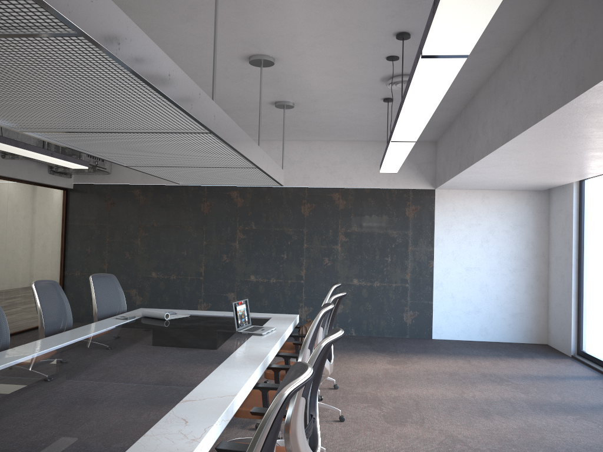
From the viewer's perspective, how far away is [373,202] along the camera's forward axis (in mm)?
8999

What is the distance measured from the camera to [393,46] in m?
4.62

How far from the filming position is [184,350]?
157 inches

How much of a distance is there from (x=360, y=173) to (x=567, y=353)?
4.27 meters

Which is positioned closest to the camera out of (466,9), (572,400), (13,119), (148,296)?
(466,9)

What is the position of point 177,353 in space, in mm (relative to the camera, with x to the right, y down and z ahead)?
(-922, 948, 3883)

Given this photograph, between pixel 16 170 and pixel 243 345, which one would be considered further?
pixel 16 170

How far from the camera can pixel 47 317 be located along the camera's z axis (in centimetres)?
480

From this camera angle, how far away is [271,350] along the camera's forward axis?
4064 mm

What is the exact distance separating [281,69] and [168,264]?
5.10m

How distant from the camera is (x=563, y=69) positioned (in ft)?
11.3

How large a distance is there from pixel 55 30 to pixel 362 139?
7.37 meters

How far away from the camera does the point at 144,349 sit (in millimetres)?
3973

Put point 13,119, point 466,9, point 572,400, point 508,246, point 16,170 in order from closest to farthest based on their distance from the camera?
1. point 466,9
2. point 13,119
3. point 572,400
4. point 16,170
5. point 508,246

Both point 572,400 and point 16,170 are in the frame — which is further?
point 16,170

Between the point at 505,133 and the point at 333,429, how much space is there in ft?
9.98

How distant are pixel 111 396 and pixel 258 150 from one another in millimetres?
2699

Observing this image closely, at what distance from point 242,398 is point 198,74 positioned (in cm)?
373

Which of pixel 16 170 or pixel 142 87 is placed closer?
pixel 142 87

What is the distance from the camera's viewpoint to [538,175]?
22.3 feet

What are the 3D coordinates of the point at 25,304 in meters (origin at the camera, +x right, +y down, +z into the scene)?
(-4.47, 1.27, 8.46)

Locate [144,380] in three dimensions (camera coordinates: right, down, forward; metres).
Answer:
(-0.94, 0.93, 3.13)

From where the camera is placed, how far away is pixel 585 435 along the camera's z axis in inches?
177
